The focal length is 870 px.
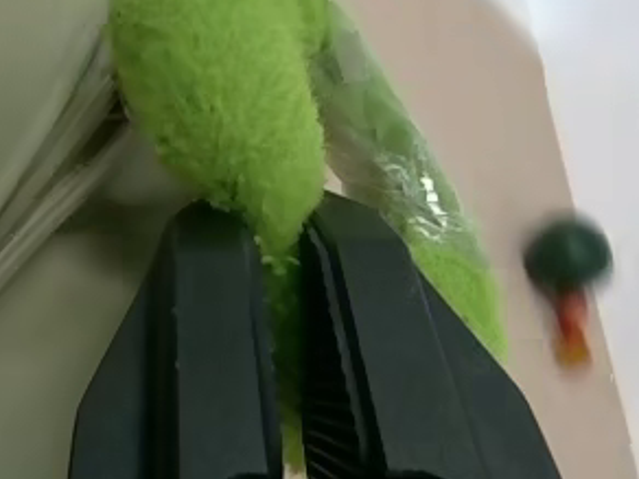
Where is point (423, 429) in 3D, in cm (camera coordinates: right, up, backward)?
(0.7, -1.4, -6.8)

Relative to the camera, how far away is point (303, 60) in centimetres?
9.6

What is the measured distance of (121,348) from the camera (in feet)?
0.240

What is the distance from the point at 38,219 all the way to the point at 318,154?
0.035m

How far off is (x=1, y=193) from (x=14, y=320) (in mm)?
16

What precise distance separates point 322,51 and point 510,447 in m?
0.055

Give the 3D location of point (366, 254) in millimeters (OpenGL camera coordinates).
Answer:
(4, -1, -81)

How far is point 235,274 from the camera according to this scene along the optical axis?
3.04 inches

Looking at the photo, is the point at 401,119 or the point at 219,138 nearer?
the point at 219,138

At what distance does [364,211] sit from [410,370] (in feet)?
0.076

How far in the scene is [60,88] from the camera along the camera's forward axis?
0.107 m

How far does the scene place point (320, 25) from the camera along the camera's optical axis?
0.336 ft

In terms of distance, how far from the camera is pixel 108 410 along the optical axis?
0.223 ft

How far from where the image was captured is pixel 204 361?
0.227ft

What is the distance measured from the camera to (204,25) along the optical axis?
0.288ft
